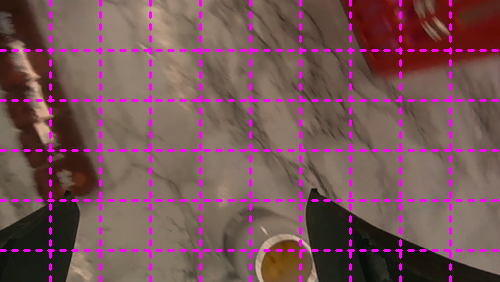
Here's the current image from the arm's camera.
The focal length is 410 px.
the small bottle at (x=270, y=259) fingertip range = 118 mm
